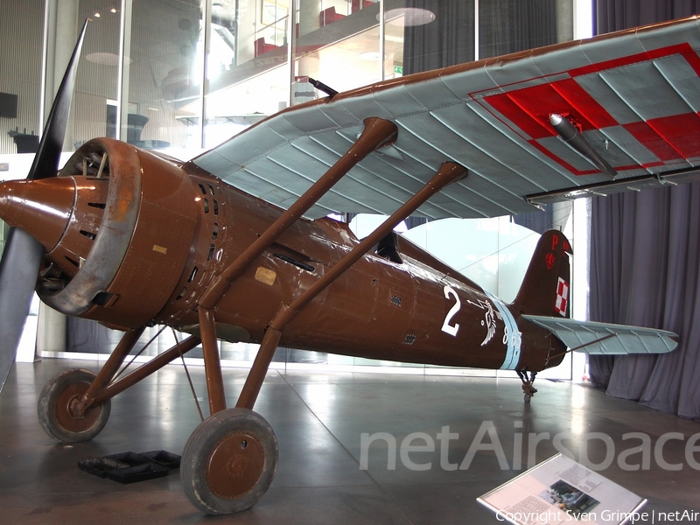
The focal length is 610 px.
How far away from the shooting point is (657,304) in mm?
7498

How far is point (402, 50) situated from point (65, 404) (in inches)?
318

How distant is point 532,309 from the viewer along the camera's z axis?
22.9 feet

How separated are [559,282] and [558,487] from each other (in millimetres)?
5067

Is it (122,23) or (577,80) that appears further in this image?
(122,23)

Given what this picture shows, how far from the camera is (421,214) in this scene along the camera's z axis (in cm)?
577

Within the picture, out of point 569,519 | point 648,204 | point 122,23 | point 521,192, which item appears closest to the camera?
point 569,519

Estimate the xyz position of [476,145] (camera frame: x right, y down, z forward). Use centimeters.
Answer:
(86, -79, 414)

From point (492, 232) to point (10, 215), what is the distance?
7.84 metres

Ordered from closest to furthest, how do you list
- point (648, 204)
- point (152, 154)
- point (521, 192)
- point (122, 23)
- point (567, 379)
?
point (152, 154) < point (521, 192) < point (648, 204) < point (567, 379) < point (122, 23)

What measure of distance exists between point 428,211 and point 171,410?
10.9 feet

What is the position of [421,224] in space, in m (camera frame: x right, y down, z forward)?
(1.22, -0.65, 10.44)

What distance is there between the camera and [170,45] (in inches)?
444

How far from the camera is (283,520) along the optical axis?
3.44 meters

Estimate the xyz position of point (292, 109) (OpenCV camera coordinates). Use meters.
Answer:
(-0.37, -0.99, 3.97)

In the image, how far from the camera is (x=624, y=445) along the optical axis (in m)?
5.40

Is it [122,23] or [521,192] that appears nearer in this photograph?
[521,192]

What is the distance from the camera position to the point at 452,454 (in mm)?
4964

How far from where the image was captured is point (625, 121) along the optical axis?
3.65 metres

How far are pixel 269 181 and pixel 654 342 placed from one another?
4.67 meters

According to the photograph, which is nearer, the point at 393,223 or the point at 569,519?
the point at 569,519

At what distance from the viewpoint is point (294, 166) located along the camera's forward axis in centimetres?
474

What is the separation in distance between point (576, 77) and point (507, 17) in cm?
792
